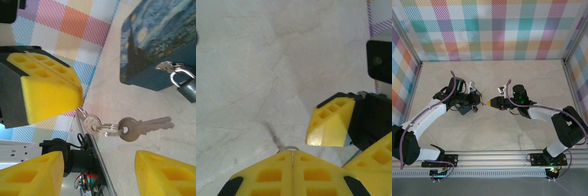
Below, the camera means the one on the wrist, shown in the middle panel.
[request] How far from the camera would you say the spot at [345, 129] is? (Unit: millimetres) Leave out the unit.
[reply] 171
[request] Estimate how far the spot at [308, 100] lies from the spot at [355, 47] in the physical scene. (Unit: millimetres) Leave out the unit.
[reply] 289
[request] Between the spot at [355, 47] and the spot at [308, 100], which is further from where the shot was taken?
[reply] spot at [355, 47]
[request] Taking 100 mm as the threshold, is the spot at [282, 39] beyond it from the camera?
[reply] yes
[request] The spot at [369, 95] and the spot at [345, 129]: distance? (Unit: millimetres) Leave out the unit.
[reply] 44
[request] Range to the spot at [382, 128]? (Unit: millimetres) Leave out the unit.
[reply] 163
[request] How far off is the spot at [369, 95] from whoever took this picture? (Unit: millimetres) Leave out the unit.
[reply] 172
[request] Are the camera and the spot at [304, 111] separated by more than 200 mm?
[reply] yes
